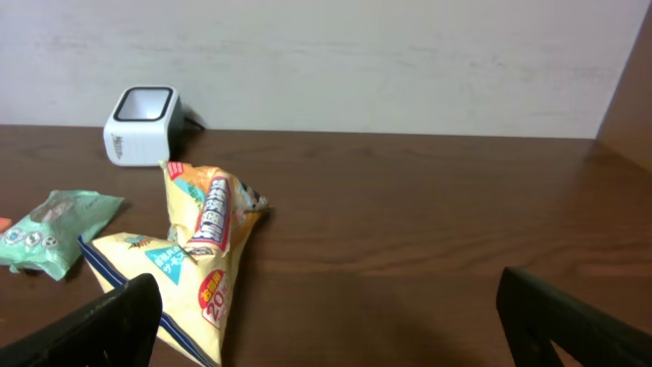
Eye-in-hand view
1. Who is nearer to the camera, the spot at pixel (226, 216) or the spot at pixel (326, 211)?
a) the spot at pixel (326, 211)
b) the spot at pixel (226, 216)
b)
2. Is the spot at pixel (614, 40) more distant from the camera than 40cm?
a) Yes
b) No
a)
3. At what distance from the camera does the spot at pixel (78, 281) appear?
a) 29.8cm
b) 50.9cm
a)
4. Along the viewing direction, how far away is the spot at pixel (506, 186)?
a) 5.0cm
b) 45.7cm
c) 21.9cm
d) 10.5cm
b)
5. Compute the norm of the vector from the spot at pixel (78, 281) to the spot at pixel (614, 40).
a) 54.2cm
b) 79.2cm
b)
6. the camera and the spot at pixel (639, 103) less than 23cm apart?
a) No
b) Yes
a)
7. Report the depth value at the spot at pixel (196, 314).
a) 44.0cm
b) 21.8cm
b)
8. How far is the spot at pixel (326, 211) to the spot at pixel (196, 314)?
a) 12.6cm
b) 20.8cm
b)
